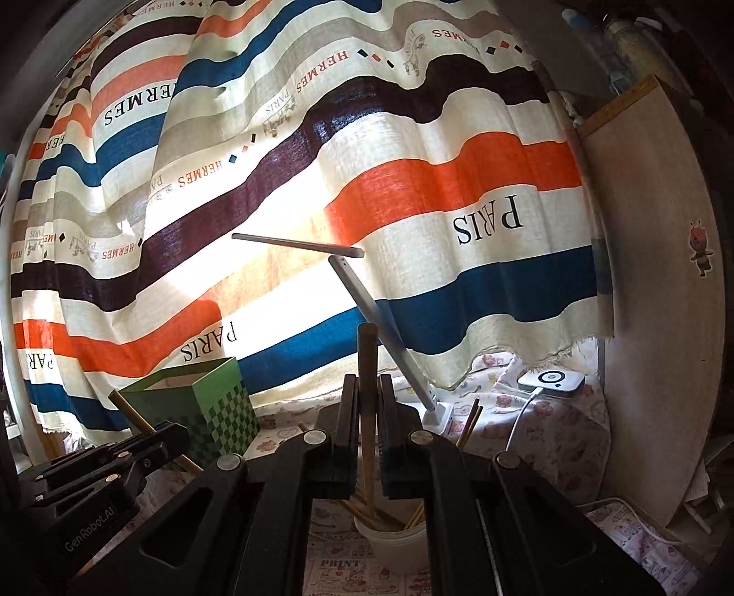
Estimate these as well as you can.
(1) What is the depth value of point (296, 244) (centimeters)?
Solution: Somewhere near 34.6 centimeters.
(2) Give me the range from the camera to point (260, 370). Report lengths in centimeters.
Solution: 43.1 centimeters or so.
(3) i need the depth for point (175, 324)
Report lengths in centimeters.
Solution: Maybe 37.3 centimeters.
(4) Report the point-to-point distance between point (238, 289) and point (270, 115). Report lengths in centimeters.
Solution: The distance is about 28.8 centimeters.
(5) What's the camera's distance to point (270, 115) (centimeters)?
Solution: It's 33.8 centimeters away.
